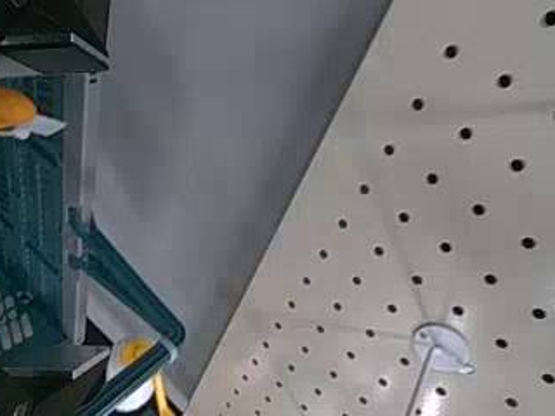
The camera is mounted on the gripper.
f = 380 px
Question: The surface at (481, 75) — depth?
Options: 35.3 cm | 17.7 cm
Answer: 17.7 cm

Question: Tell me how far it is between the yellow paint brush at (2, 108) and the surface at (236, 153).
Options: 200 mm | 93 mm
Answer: 200 mm

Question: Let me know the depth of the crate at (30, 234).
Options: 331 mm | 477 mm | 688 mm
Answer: 331 mm

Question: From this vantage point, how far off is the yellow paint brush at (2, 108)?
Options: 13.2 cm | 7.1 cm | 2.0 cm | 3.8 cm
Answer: 13.2 cm

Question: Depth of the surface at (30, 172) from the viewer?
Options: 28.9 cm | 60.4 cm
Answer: 28.9 cm

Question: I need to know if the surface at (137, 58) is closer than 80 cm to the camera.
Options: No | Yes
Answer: Yes

